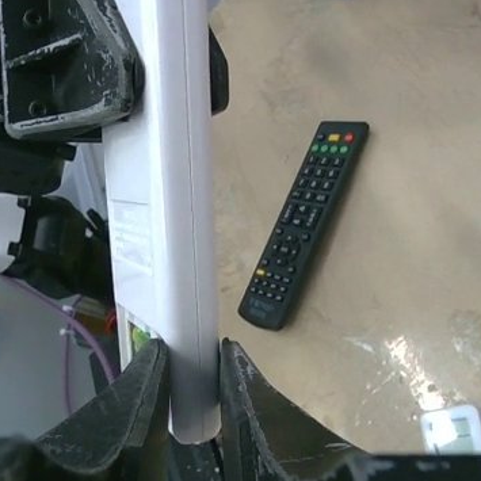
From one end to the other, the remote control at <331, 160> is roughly 0.18 m.
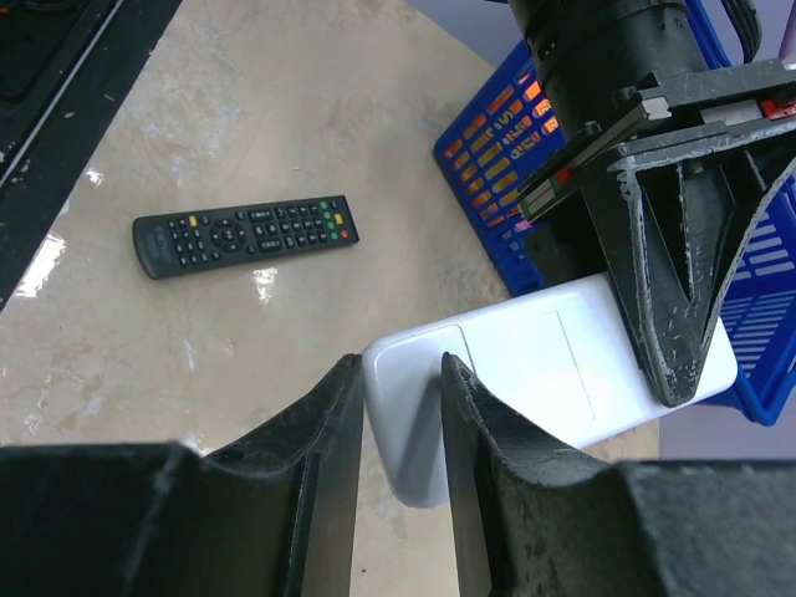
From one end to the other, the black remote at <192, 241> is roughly 0.18 m.
